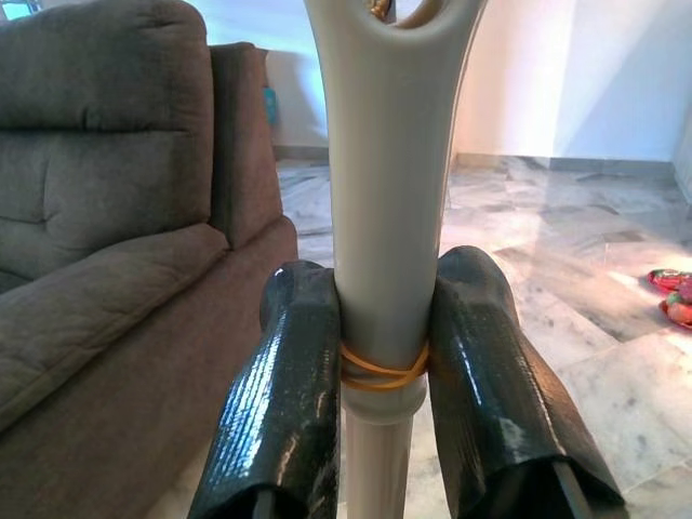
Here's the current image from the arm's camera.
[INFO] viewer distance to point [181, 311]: 817 millimeters
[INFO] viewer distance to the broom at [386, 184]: 69 millimeters
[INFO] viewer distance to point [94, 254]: 831 millimeters
